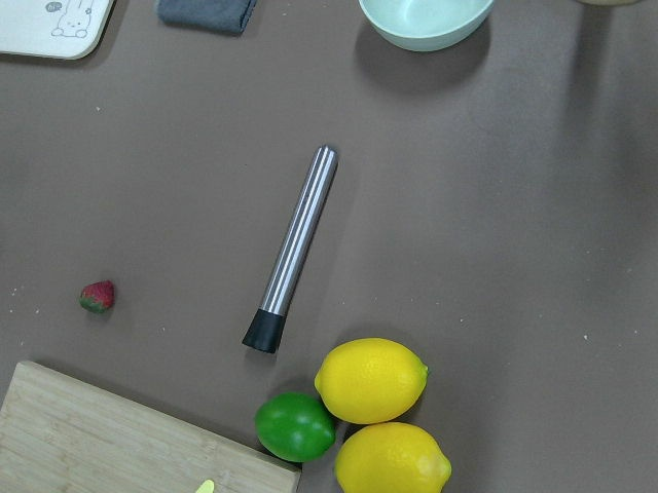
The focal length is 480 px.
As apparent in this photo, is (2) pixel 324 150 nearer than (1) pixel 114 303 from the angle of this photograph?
Yes

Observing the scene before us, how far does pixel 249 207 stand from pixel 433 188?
188mm

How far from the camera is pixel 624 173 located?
1.336ft

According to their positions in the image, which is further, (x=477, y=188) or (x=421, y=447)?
(x=477, y=188)

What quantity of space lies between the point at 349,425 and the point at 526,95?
34.4 centimetres

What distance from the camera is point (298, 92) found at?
0.510m

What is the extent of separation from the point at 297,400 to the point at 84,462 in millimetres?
235

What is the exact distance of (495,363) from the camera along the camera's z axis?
401 mm

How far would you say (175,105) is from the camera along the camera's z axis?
550mm

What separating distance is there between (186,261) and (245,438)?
0.187 meters

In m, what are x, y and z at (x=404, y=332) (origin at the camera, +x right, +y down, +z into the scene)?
(0.067, 0.078, 0.426)

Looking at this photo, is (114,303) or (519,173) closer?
(519,173)

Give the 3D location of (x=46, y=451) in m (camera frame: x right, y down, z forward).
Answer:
(-0.285, 0.208, 0.476)

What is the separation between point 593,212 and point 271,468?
0.355 meters

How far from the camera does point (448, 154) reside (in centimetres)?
45.1

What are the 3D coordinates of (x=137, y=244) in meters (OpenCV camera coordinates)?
(-0.211, 0.000, 0.521)

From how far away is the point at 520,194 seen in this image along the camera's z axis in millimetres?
426

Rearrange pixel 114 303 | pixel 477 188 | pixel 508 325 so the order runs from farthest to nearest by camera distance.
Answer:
pixel 114 303, pixel 477 188, pixel 508 325

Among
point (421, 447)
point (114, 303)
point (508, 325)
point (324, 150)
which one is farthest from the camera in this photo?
point (114, 303)

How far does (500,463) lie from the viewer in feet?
1.257

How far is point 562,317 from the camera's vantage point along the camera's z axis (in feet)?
1.295

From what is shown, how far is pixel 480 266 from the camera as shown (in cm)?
42.1

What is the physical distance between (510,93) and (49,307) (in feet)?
1.759
